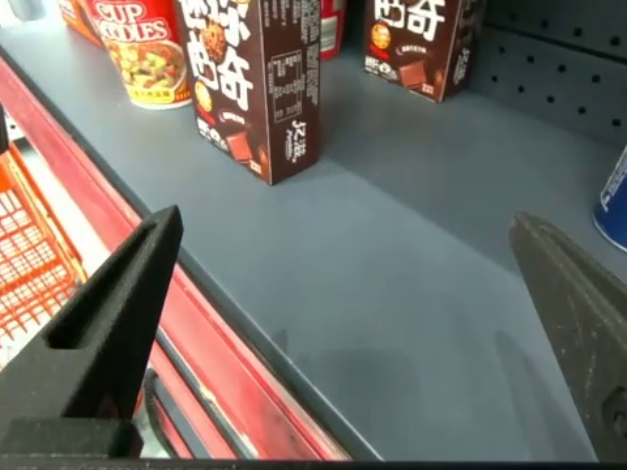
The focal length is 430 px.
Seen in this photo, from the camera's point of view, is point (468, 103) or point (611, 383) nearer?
point (611, 383)

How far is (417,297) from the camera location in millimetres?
219

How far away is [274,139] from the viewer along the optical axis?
25.8cm

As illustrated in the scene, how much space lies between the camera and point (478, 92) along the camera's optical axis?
372 millimetres

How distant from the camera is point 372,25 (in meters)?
0.368

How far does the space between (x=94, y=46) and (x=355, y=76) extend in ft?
0.921

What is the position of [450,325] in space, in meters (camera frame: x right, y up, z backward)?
(0.066, -0.044, -0.207)

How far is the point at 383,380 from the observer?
0.189 metres

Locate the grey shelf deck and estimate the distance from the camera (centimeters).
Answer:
(426, 261), 23.5 centimeters

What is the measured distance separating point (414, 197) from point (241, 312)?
13.2 cm

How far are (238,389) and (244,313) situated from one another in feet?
0.121

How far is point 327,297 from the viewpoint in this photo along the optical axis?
22.1cm

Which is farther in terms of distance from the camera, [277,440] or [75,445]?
[277,440]

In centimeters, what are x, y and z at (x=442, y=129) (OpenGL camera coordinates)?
(9.9, 8.2, -32.9)

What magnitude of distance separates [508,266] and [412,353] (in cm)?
7.8

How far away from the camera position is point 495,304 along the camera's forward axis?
21.5 cm

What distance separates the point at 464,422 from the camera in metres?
0.177

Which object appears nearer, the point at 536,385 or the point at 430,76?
the point at 536,385
